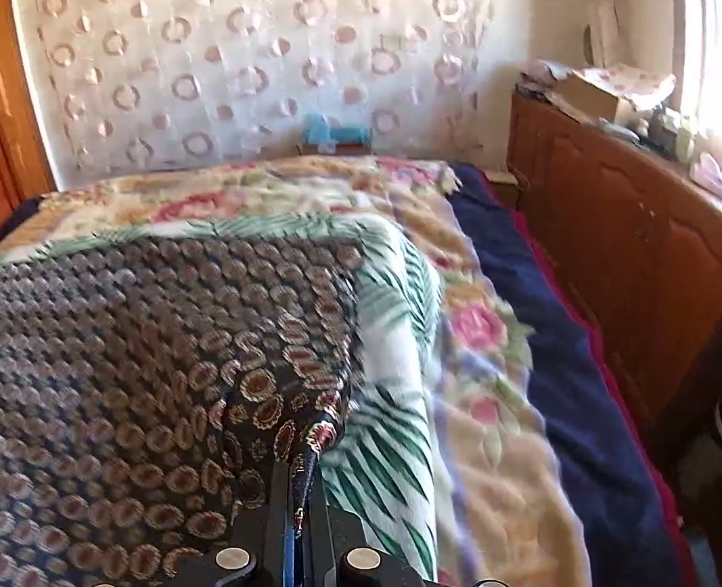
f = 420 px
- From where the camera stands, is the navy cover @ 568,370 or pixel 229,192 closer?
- The navy cover @ 568,370.
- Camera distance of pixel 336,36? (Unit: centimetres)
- Around 167.7 cm.
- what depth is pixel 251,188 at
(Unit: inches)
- Around 45.1 in.
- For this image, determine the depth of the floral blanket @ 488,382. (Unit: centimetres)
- Around 59.0 cm.
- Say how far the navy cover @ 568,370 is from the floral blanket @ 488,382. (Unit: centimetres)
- Around 15.2 cm.
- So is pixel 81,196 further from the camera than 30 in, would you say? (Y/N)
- Y.
